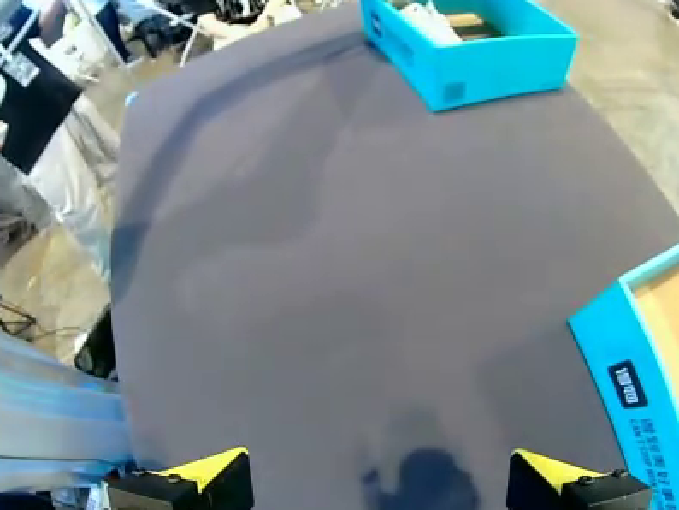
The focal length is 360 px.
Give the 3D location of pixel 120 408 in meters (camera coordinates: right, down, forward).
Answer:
(-0.597, 0.366, 0.764)

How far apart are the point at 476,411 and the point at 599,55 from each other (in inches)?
110.07

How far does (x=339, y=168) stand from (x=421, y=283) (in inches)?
9.13

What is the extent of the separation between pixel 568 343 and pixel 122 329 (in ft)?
2.207

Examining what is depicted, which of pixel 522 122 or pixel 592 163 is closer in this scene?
pixel 592 163

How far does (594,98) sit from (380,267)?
2.062m

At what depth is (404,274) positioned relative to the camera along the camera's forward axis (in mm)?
462

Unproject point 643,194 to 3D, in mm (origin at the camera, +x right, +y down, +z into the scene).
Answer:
(509, -137, 451)

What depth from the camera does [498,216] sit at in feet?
1.561

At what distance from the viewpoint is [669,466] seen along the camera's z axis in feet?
0.661

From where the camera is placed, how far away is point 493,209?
1.580ft

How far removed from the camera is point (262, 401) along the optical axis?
422 mm

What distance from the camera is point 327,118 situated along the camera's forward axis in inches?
24.62

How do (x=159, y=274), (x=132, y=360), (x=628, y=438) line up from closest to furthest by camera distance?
(x=628, y=438)
(x=132, y=360)
(x=159, y=274)

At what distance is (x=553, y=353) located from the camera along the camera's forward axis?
37.7cm

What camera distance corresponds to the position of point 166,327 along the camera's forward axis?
500 mm

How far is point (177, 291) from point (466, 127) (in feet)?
1.764

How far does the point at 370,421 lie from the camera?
0.387m

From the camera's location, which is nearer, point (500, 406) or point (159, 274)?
point (500, 406)

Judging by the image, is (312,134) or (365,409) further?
(312,134)

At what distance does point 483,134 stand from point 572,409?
0.447 meters

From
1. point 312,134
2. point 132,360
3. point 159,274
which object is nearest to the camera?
point 132,360

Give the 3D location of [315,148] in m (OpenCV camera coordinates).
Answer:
(-0.043, -0.183, 0.595)
